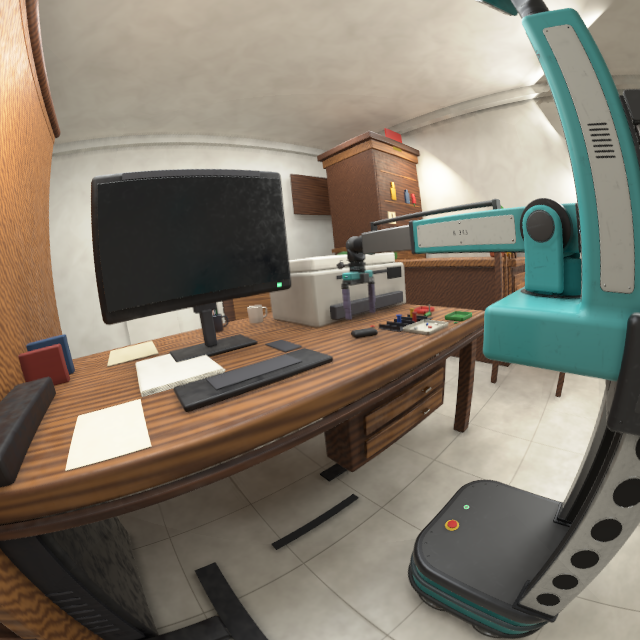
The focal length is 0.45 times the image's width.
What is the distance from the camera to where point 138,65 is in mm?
1474

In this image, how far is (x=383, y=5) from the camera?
1222mm

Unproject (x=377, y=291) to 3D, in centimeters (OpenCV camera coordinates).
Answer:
(32.7, -16.2, 160.8)

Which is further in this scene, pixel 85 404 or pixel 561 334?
pixel 85 404

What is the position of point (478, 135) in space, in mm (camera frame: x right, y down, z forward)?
(2091, -2433, 2849)

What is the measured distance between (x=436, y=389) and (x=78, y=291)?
388.2 cm

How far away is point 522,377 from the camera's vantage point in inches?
82.28

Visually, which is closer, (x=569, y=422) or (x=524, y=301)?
(x=524, y=301)

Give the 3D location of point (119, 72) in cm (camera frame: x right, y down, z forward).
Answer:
(-182.3, -225.0, 145.2)

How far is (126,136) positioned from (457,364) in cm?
484.3

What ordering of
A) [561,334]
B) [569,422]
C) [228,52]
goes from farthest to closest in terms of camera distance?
1. [228,52]
2. [569,422]
3. [561,334]

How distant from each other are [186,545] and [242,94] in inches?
153.74

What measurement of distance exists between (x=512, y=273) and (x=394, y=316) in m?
1.557

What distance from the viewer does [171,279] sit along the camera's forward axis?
983 millimetres

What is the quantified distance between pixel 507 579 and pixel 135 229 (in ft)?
5.372

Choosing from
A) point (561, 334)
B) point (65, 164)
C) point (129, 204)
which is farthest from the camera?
point (65, 164)

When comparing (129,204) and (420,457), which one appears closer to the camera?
(129,204)

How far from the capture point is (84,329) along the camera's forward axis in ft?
9.046

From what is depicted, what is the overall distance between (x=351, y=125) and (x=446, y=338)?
3.947 metres

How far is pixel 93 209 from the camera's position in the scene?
2.525 feet

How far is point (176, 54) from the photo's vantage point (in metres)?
1.521

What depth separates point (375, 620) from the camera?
563mm

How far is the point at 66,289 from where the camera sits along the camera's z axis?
8.396 ft
